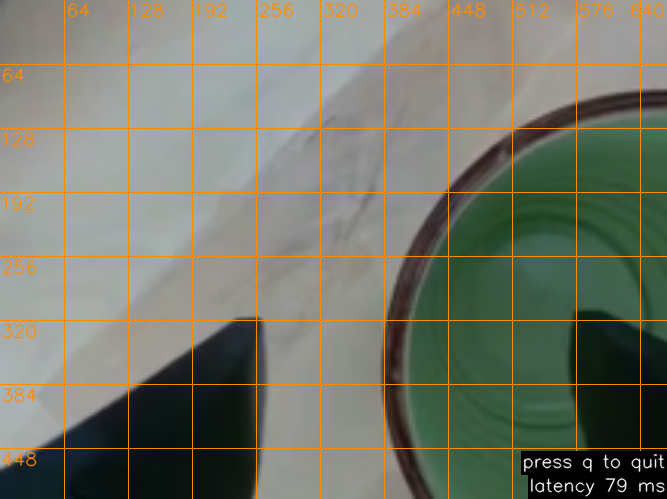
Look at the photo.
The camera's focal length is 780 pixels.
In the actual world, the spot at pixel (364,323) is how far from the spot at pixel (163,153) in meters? 0.079 metres
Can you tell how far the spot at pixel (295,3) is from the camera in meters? 0.232 metres
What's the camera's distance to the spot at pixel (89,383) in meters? 0.234 metres
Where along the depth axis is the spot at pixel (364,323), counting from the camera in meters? 0.230 metres
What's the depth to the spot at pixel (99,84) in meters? 0.235 metres
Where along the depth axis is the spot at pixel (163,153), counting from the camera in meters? 0.234 metres
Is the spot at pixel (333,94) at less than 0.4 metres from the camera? yes
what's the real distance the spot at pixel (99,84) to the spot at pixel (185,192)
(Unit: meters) 0.043 metres
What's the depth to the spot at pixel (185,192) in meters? 0.233 metres
